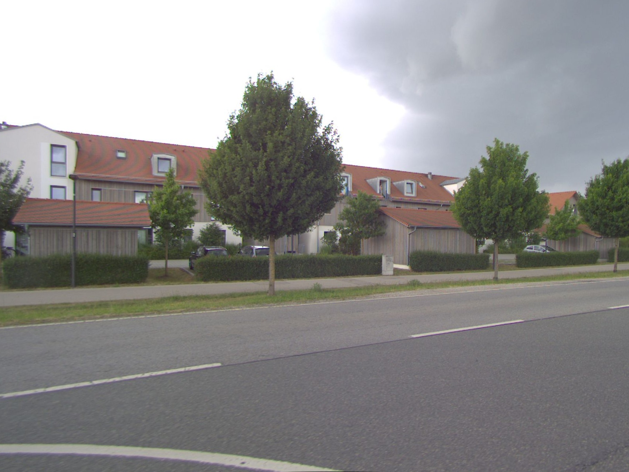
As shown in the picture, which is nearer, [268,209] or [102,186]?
[268,209]

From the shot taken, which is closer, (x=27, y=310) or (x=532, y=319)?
(x=532, y=319)

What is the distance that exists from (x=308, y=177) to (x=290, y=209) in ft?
3.57

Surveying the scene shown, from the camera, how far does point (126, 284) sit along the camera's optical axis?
15769 mm

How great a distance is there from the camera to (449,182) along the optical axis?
48.4 metres

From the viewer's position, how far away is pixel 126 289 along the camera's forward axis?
1446 centimetres

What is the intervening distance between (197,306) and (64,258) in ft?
32.4

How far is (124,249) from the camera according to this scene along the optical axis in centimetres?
1837

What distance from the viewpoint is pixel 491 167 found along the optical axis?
18868 mm

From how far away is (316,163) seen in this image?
41.3 ft

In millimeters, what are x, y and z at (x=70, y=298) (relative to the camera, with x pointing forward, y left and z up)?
(12636, 7696, -1903)

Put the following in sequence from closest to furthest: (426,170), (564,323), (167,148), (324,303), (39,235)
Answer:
(564,323) → (324,303) → (39,235) → (167,148) → (426,170)

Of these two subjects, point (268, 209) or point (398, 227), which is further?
point (398, 227)

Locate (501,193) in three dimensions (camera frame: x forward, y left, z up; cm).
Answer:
(1758, -873, 189)

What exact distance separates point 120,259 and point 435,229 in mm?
18995

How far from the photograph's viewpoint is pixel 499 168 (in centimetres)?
1857

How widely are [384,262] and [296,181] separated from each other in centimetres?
1189

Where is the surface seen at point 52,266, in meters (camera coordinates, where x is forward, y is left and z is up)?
(15.74, 10.23, -1.13)

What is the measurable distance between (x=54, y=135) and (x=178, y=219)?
15.5 meters

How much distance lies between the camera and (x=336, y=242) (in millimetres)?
37186

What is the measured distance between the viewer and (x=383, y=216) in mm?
27658

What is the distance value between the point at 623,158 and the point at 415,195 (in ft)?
71.6

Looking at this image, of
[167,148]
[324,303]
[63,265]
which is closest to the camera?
[324,303]
